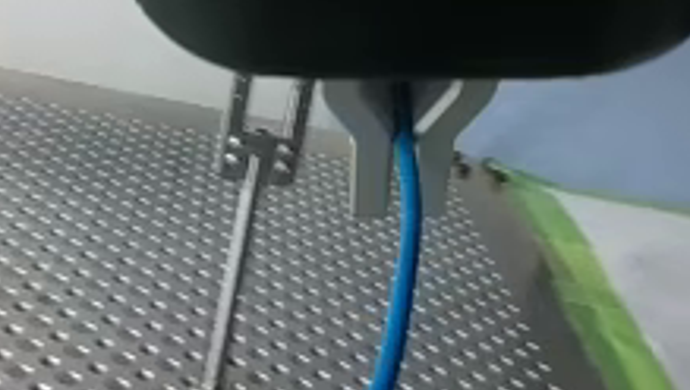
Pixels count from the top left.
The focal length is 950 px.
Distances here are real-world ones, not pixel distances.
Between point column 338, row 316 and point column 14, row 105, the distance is 0.32 m.
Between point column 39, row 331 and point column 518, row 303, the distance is 0.28 m.
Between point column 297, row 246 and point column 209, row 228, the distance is 0.05 m.
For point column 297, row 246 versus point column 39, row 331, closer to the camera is point column 39, row 331.
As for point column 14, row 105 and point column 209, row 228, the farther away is point column 14, row 105.
